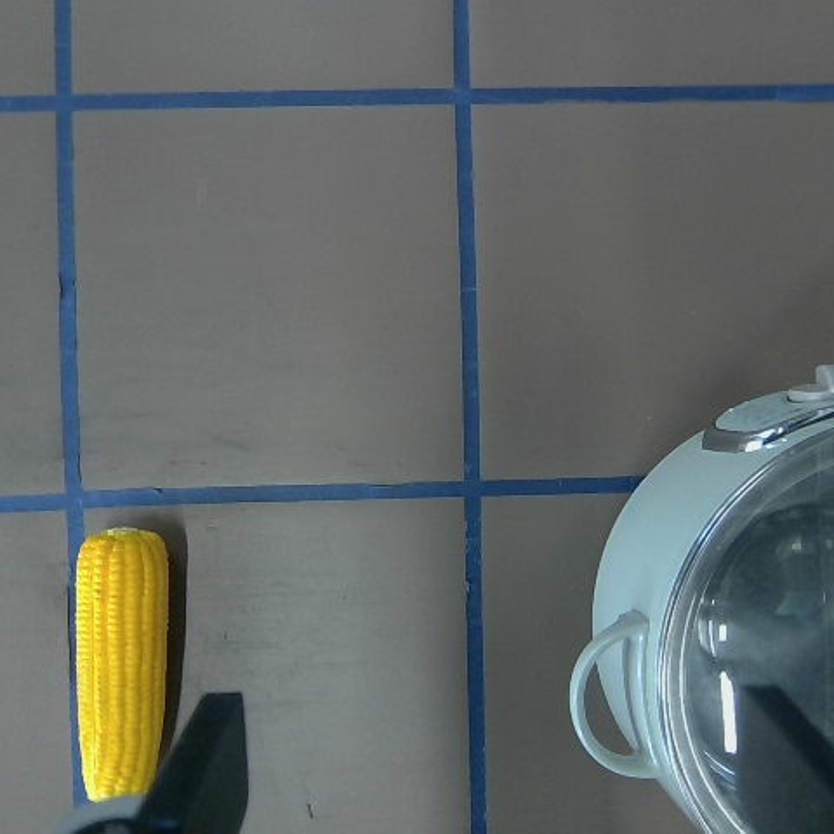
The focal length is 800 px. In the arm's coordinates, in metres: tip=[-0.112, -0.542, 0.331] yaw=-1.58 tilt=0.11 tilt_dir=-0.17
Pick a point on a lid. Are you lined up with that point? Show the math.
Lid: pixel (808, 608)
Going straight down, the gripper lands at: (433, 515)
Gap right in the picture ≈ 0.199 m
Gap up in the picture ≈ -0.045 m
Picture right, in the arm's axes = (cos(yaw), sin(yaw)) = (cos(-1.58), sin(-1.58)) = (-0.009, -1.000)
Picture up, in the arm's axes = (-sin(yaw), cos(yaw)) = (1.000, -0.009)
Move = gap right × picture right + gap up × picture up = 0.199 × (-0.009, -1.000) + (-0.045) × (1.000, -0.009) = (-0.047, -0.199) m
Goal = tip + move = (-0.112, -0.542) + (-0.047, -0.199) = (-0.159, -0.741) m
Distance to move = √((-0.047)² + (-0.199)²) = 0.204 m
Lined up (within 0.02 m)? 0.204 ≥ 0.02, so no
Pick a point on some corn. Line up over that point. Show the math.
Corn: pixel (124, 661)
Going straight down, the gripper lands at: (433, 515)
Gap right in the picture ≈ -0.171 m
Gap up in the picture ≈ -0.074 m
Picture right, in the arm's axes = (cos(yaw), sin(yaw)) = (cos(-1.58), sin(-1.58)) = (-0.009, -1.000)
Picture up, in the arm's axes = (-sin(yaw), cos(yaw)) = (1.000, -0.009)
Move = gap right × picture right + gap up × picture up = -0.171 × (-0.009, -1.000) + (-0.074) × (1.000, -0.009) = (-0.072, 0.172) m
Goal = tip + move = (-0.112, -0.542) + (-0.072, 0.172) = (-0.184, -0.370) m
Distance to move = √((-0.072)² + 0.172²) = 0.186 m
Lined up to begin with (within 0.02 m)? 0.186 ≥ 0.02, so no
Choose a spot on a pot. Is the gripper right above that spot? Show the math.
Pot: pixel (643, 575)
Going straight down, the gripper lands at: (433, 515)
Gap right in the picture ≈ 0.099 m
Gap up in the picture ≈ -0.019 m
Picture right, in the arm's axes = (cos(yaw), sin(yaw)) = (cos(-1.58), sin(-1.58)) = (-0.009, -1.000)
Picture up, in the arm's axes = (-sin(yaw), cos(yaw)) = (1.000, -0.009)
Move = gap right × picture right + gap up × picture up = 0.099 × (-0.009, -1.000) + (-0.019) × (1.000, -0.009) = (-0.020, -0.099) m
Goal = tip + move = (-0.112, -0.542) + (-0.020, -0.099) = (-0.132, -0.641) m
Distance to move = √((-0.020)² + (-0.099)²) = 0.101 m
Lined up (within 0.02 m)? 0.101 ≥ 0.02, so no
